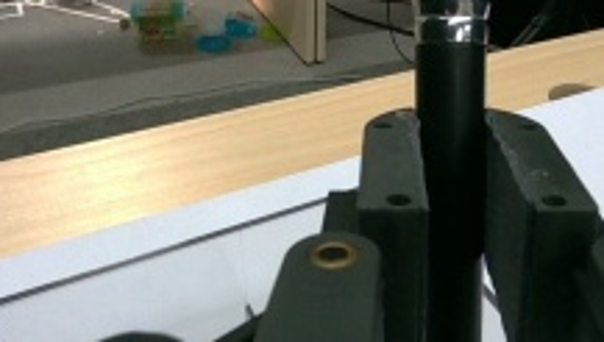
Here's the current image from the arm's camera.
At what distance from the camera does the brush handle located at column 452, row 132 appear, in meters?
0.10 m
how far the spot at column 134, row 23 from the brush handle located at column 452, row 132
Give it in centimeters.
197 cm
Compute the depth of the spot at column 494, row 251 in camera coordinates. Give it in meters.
0.09 m
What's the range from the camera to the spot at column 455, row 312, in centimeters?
10 cm
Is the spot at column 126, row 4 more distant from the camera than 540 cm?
no
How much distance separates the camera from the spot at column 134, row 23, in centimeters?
194 cm
